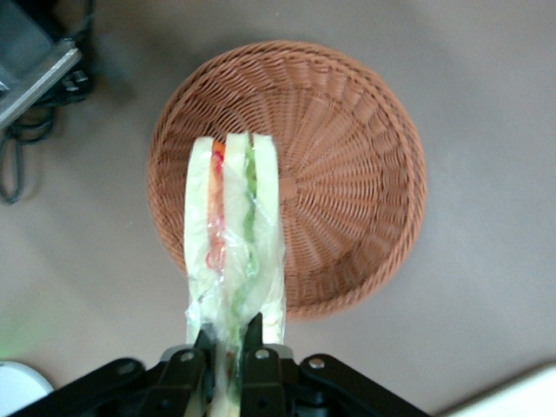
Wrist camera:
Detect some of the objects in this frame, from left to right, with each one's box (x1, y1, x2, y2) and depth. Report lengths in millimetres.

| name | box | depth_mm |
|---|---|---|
| black electronic device | [0, 0, 95, 204] | 333 |
| brown wicker basket | [148, 41, 427, 319] | 371 |

